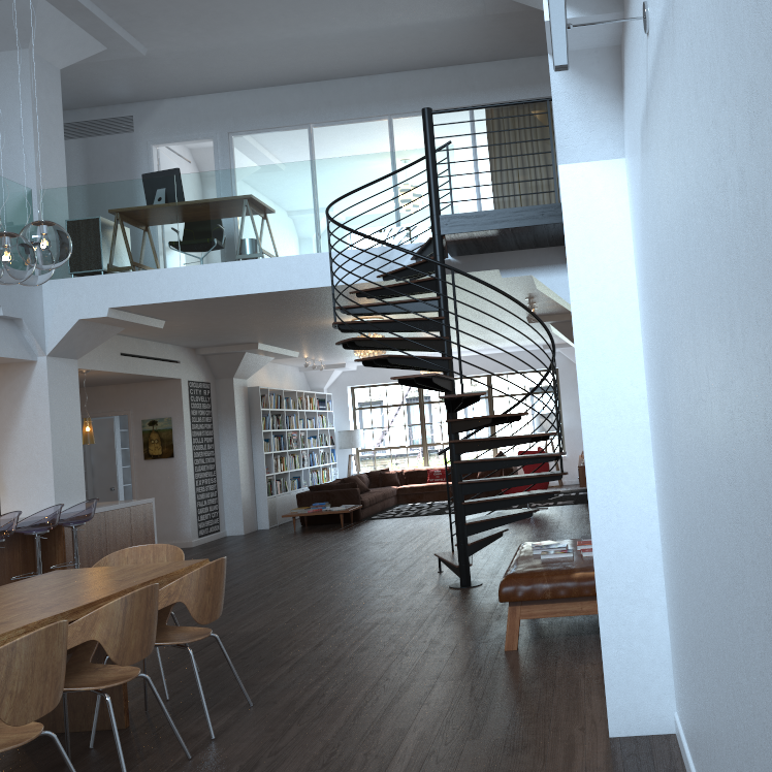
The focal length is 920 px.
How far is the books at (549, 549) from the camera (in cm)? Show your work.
Edge pixels: (532, 550), (570, 548)
Actual span ≈ 27.5 cm
Span in pixels = √((570 - 532)² + (550 - 548)²) = 38 px
Depth = focal length · actual span / span in pixels = 920 · 27.5 / 38 = 665.8 cm
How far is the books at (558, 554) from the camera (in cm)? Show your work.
Edge pixels: (539, 554), (573, 552)
Actual span ≈ 23.7 cm
Span in pixels = √((573 - 539)² + (554 - 552)²) = 34 px
Depth = focal length · actual span / span in pixels = 920 · 23.7 / 34 = 641.3 cm
